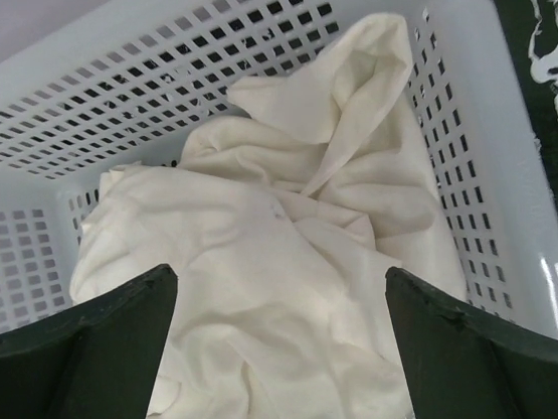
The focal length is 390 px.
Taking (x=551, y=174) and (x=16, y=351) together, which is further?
(x=551, y=174)

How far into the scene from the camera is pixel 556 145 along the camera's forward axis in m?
0.215

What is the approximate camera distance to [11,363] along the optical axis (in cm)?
6.1

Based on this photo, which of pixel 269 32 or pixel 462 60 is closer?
pixel 462 60

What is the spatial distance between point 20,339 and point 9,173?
0.855 feet

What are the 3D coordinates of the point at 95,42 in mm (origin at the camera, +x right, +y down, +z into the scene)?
(-88, -80, 191)

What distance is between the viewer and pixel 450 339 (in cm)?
9.1

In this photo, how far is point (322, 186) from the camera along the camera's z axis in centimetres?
21.6

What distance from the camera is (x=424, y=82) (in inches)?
6.66

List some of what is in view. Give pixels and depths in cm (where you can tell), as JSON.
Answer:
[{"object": "white mesh basket", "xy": [113, 90]}, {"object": "crumpled cream t-shirt", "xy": [296, 240], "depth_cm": 20.7}]

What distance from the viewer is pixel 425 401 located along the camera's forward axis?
107mm

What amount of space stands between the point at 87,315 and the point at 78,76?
161 millimetres

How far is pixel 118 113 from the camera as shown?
24.6cm

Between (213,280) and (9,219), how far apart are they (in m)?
0.184

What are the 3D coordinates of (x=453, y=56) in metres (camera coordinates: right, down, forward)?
(0.062, -0.054, 0.139)

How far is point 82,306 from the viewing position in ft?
0.325

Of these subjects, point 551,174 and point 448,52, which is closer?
point 448,52
